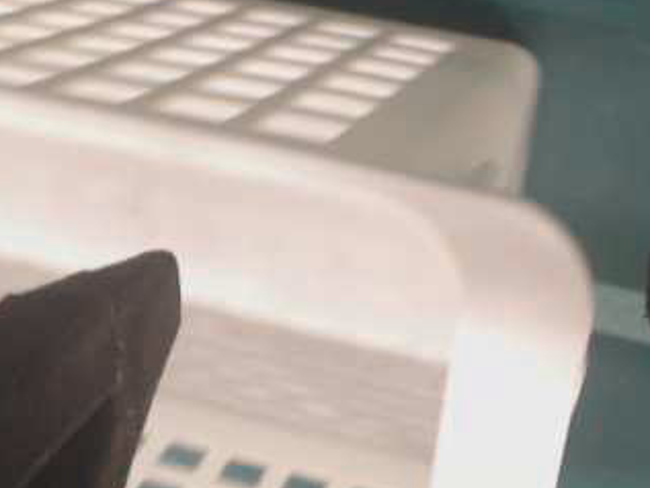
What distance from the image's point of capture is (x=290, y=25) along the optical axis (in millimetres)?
262

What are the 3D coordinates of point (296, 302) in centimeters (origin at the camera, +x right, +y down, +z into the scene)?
(-0.7, 1.3, 30.5)

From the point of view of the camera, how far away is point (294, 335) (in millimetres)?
308

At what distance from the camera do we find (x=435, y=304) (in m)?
0.295

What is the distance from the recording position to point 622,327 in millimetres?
289

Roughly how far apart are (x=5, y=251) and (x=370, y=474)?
10.3 centimetres

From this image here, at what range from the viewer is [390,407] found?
309 mm

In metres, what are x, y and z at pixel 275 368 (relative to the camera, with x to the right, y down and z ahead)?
(-0.012, 0.029, 0.313)

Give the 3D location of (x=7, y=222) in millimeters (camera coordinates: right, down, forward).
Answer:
(-76, -5, 320)

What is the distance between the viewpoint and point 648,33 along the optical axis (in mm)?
263

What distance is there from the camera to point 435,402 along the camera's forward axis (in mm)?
304

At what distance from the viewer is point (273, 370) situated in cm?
31.4

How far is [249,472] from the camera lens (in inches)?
12.34

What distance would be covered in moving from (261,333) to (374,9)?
81mm
